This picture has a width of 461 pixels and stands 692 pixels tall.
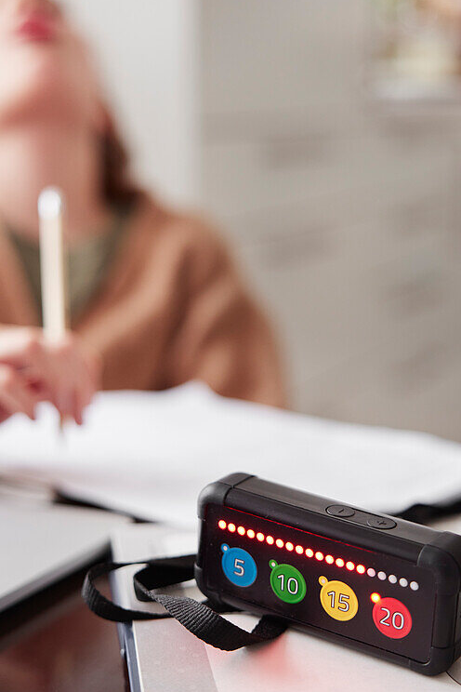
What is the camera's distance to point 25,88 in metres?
1.07

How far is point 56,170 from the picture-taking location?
3.61 feet

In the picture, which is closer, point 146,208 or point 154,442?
point 154,442

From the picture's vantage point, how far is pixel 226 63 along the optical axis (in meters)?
1.73

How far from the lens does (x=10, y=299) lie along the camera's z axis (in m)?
1.07

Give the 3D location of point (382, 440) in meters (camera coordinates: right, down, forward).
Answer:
(0.12, 0.08, 0.82)

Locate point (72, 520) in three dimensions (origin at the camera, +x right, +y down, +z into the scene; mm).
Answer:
(-101, 112, 646)

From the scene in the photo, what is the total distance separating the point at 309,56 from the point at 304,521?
166cm

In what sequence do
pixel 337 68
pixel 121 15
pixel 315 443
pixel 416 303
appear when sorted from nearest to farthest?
pixel 315 443
pixel 121 15
pixel 337 68
pixel 416 303

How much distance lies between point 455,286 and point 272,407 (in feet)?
5.59

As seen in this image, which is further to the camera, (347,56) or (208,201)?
(347,56)

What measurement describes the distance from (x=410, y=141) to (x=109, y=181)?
1361 mm

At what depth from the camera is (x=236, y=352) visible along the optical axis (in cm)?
116

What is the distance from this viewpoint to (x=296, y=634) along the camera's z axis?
0.48m

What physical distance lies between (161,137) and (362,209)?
68cm

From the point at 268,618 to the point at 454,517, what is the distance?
0.22 m

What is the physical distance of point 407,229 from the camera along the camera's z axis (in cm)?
245

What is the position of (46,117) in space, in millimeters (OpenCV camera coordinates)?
(-199, -248, 1088)

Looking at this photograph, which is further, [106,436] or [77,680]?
[106,436]

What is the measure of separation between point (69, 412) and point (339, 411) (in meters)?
1.50

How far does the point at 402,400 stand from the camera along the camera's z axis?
8.20 feet

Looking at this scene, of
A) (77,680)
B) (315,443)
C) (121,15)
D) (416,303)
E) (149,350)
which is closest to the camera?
(77,680)

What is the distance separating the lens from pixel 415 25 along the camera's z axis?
2.79 metres
